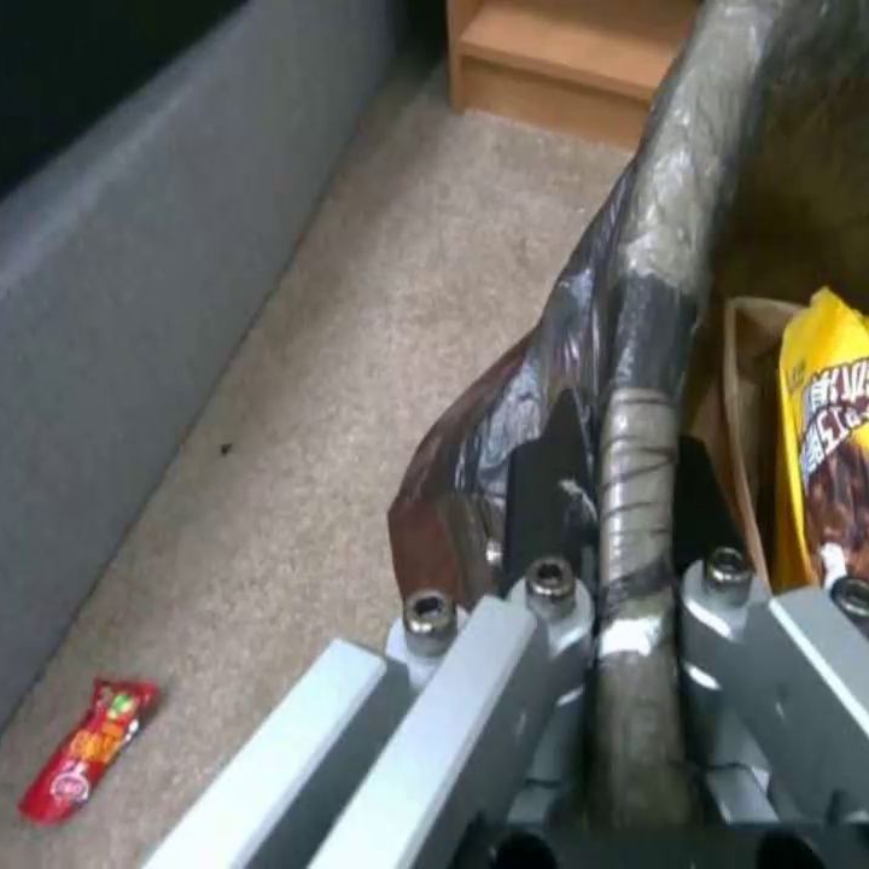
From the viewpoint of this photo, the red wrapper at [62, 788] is 34.0 centimetres away.
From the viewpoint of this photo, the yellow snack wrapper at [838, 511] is 20.8 centimetres away.
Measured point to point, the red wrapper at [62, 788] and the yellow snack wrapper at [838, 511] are 42.8 centimetres apart.
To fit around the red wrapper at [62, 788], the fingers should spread 2.8 centimetres.
